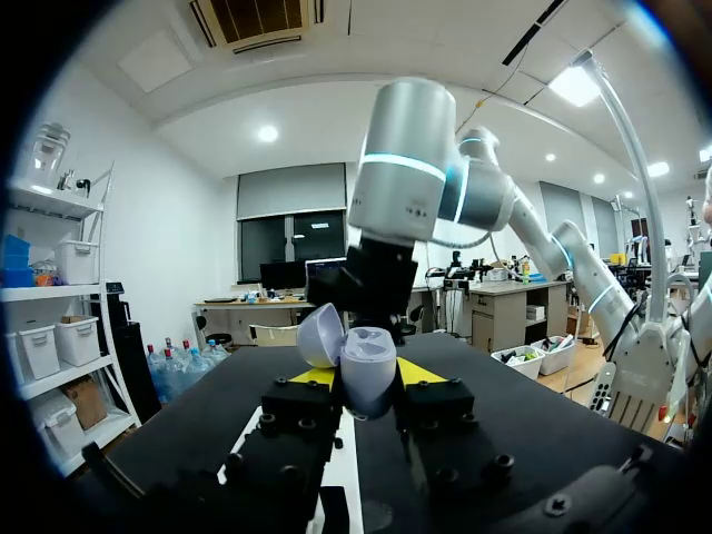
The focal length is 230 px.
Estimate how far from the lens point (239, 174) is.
~2.79 m
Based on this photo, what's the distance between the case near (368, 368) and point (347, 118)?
~2.42 m
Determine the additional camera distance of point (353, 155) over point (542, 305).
~1.02 m
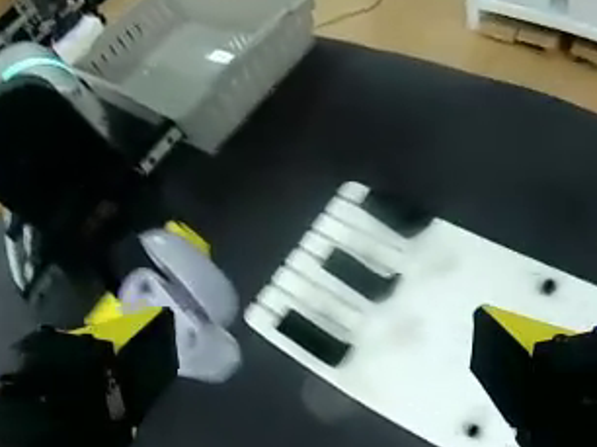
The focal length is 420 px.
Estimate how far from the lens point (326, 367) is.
~0.30 m
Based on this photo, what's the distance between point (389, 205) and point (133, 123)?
~0.39 m
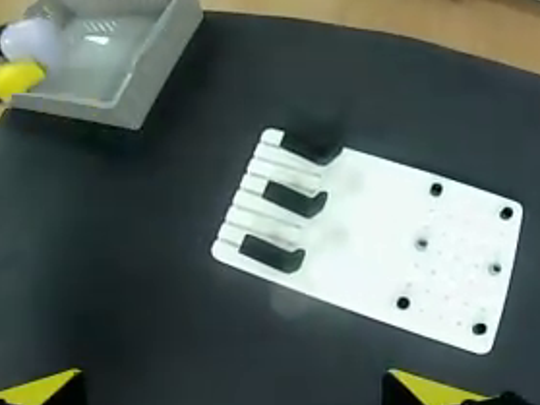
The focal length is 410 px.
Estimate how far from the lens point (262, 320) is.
~0.39 m
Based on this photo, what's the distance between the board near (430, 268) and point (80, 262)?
~0.39 m
